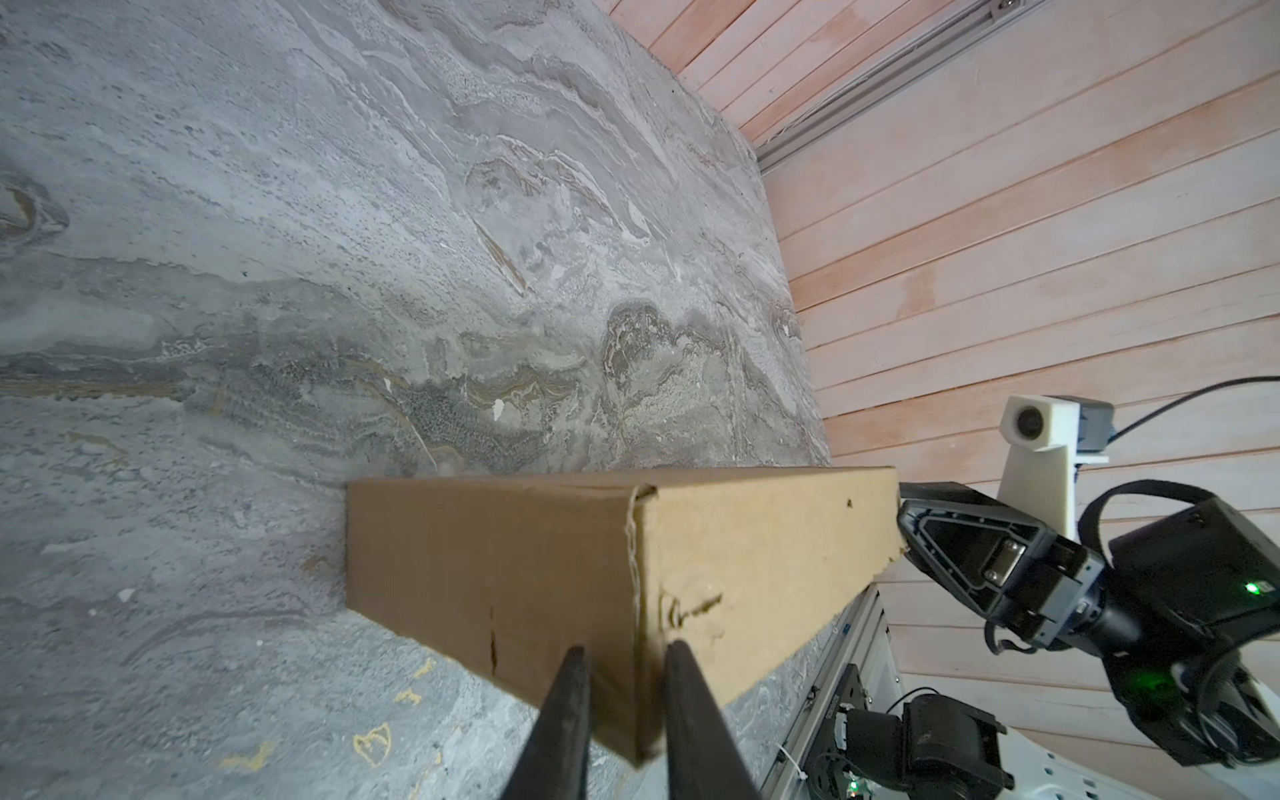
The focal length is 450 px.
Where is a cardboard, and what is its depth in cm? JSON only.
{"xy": [513, 568], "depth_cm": 11.8}
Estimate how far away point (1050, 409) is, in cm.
28.1
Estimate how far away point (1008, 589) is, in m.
0.287
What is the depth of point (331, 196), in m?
0.219
